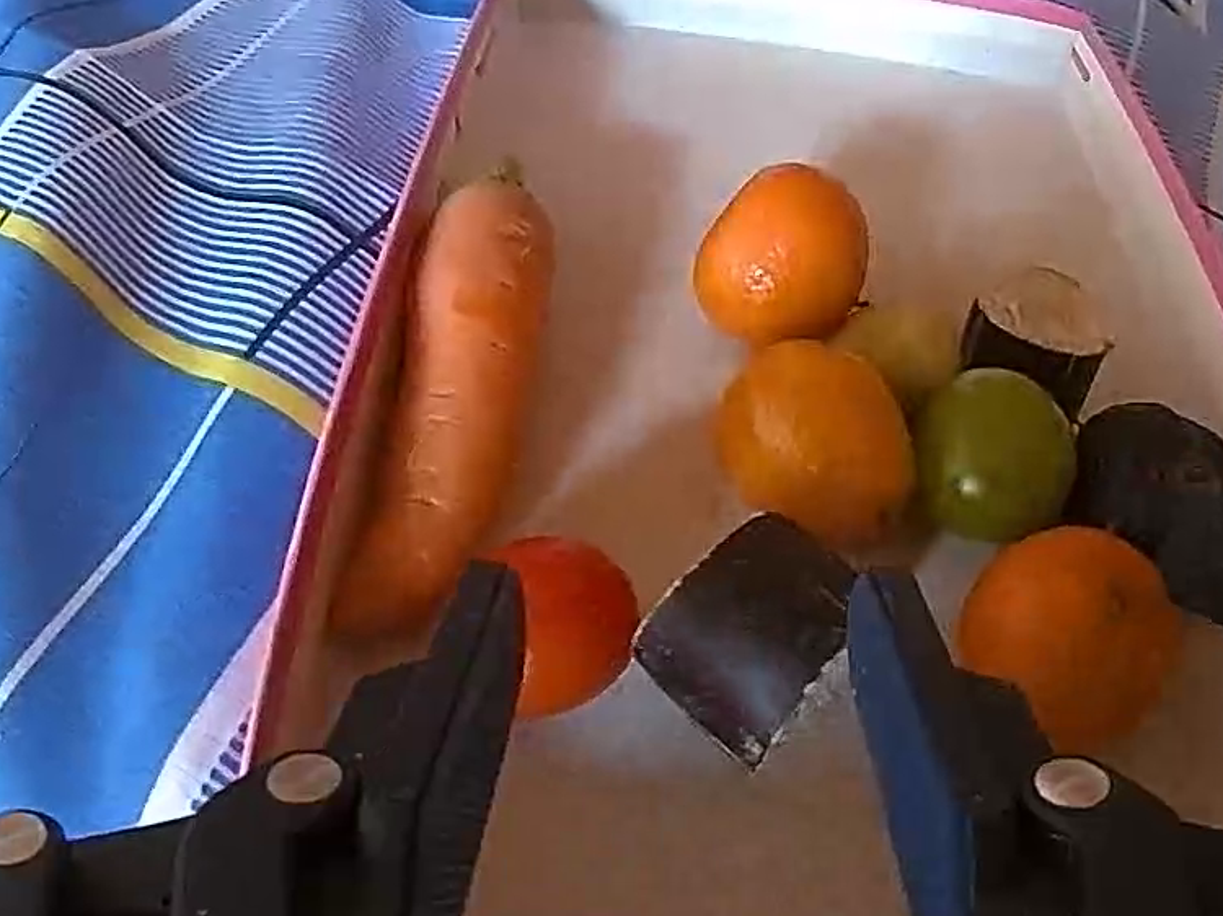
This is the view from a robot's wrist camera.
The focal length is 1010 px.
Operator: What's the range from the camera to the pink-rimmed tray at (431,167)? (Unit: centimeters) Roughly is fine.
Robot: Approximately 21 centimeters
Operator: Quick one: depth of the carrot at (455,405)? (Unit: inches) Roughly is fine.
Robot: Approximately 7 inches
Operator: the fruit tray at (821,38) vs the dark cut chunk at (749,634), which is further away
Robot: The fruit tray
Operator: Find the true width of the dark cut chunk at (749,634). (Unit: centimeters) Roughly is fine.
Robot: Approximately 3 centimeters
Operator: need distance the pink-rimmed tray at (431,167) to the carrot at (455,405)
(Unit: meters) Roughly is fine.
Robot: Approximately 0.07 meters
